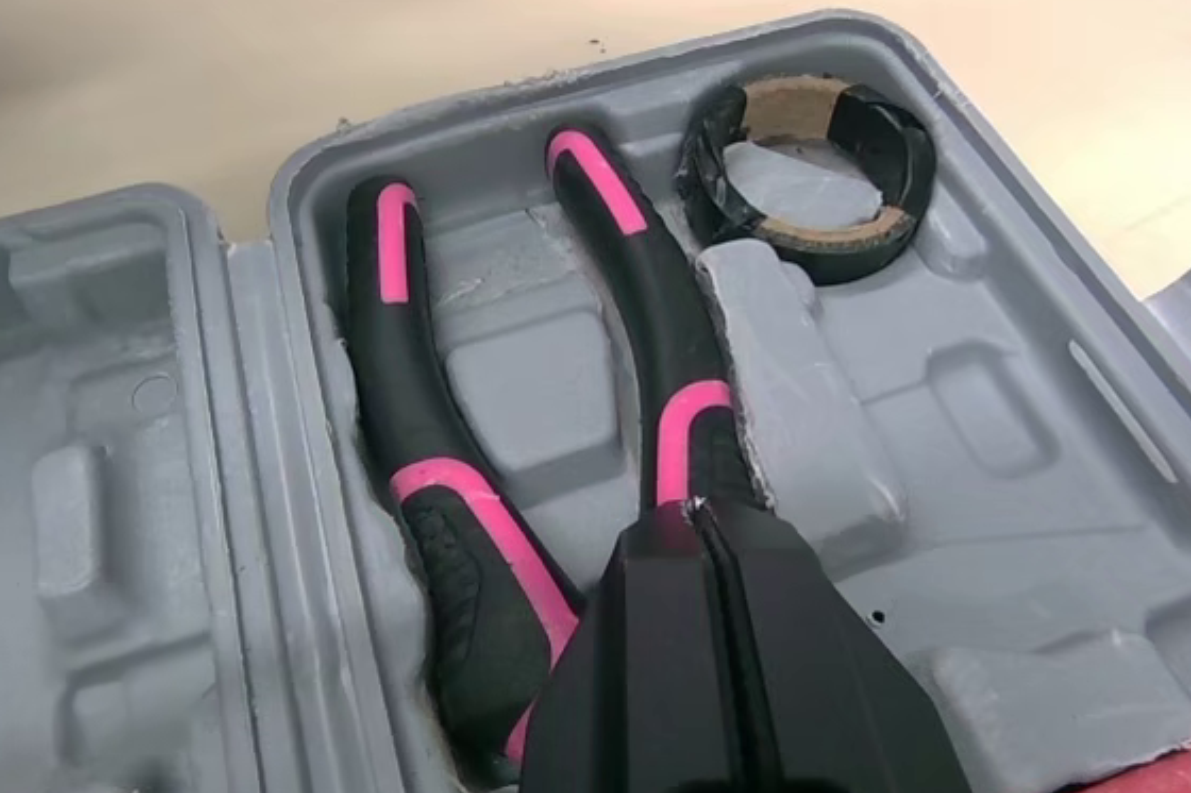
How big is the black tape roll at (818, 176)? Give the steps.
Actual span: about 4.3 cm
Endpoints: (689, 129), (922, 214)
Span in pixels = sqrt((922 - 689)^2 + (214 - 129)^2) = 248 px
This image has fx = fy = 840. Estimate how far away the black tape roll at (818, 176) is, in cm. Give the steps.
Distance from the camera = focal length * actual span / span in pixels = 840 * 4.3 / 248 = 14.6 cm
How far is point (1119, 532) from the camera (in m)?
0.12
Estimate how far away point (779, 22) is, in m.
0.16
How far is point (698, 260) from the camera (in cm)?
13.7
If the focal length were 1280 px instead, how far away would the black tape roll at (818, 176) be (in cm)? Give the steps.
Distance from the camera = focal length * actual span / span in pixels = 1280 * 4.3 / 248 = 22.2 cm
